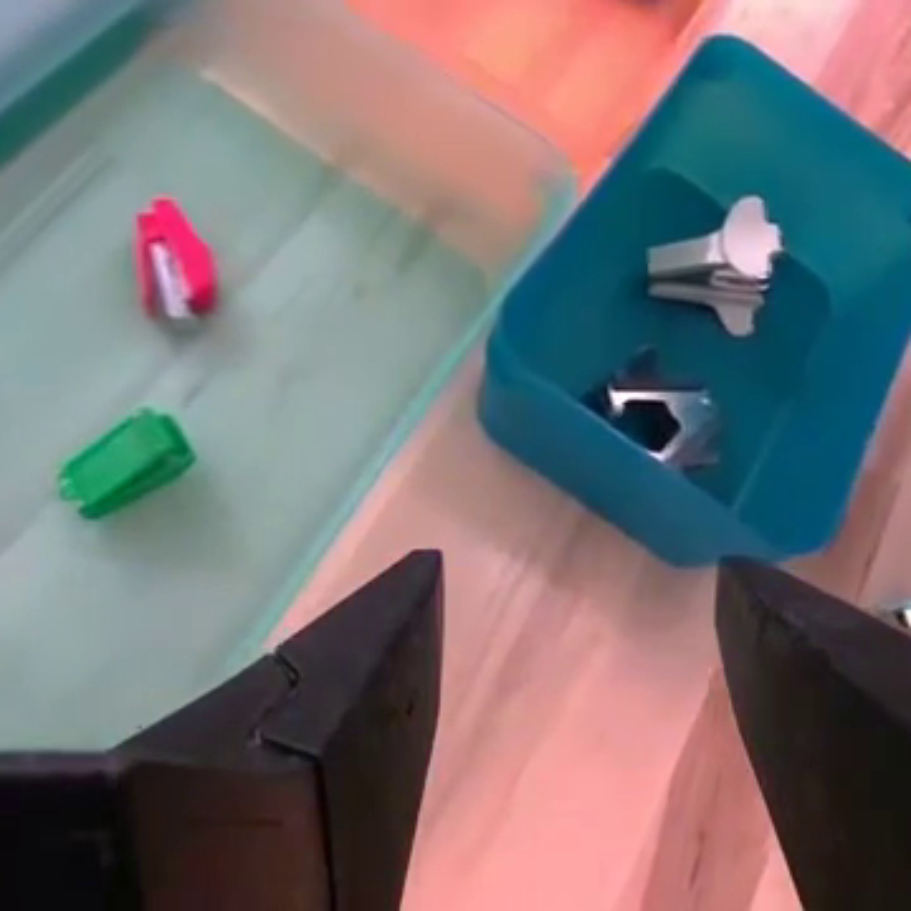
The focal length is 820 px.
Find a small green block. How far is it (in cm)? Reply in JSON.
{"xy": [137, 456], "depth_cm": 24.9}
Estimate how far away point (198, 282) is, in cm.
27.8
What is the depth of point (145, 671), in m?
0.250
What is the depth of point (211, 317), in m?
0.294
